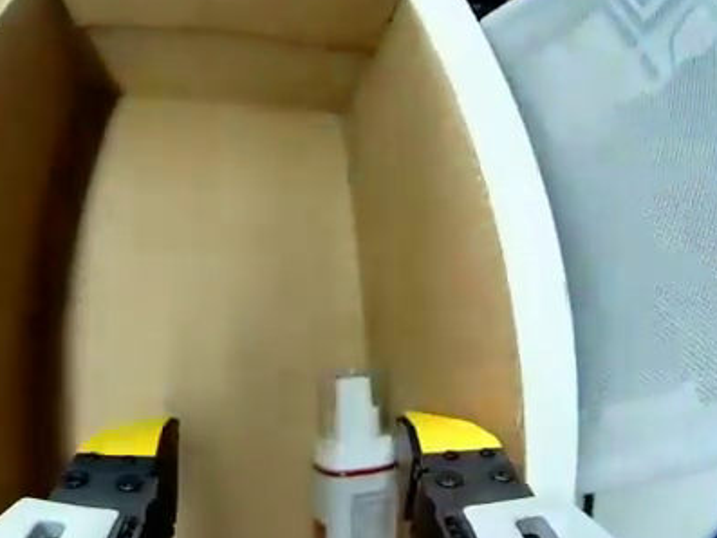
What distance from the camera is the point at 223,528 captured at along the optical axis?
0.399 feet

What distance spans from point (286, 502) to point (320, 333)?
7.6 cm

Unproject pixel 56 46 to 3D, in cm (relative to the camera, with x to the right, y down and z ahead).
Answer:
(-12.0, -9.3, 10.0)

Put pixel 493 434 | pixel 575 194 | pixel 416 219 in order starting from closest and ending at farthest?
pixel 493 434 → pixel 416 219 → pixel 575 194

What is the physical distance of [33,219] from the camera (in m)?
0.108

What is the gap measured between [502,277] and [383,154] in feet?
0.282

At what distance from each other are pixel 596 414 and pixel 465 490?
214 mm

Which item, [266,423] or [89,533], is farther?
[266,423]

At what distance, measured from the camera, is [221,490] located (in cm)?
12.7

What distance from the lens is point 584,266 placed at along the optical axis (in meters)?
0.268

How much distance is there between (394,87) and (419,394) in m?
0.121

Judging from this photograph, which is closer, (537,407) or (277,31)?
(277,31)

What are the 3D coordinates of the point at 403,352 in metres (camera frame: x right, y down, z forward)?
(0.018, 0.031, 0.142)

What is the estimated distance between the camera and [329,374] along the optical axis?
0.160 m

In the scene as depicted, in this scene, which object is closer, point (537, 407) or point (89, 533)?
point (89, 533)

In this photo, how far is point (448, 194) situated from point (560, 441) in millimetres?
195

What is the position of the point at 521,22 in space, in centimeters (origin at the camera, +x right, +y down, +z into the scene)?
(18.0, -24.4, 30.7)

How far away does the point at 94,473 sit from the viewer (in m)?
0.063

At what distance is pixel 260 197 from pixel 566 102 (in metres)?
0.289

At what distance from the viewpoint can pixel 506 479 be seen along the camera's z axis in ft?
0.250

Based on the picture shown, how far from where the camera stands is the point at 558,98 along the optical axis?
11.49 inches

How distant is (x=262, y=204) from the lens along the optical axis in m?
0.171

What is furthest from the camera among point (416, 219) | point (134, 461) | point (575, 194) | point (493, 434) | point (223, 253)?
point (575, 194)
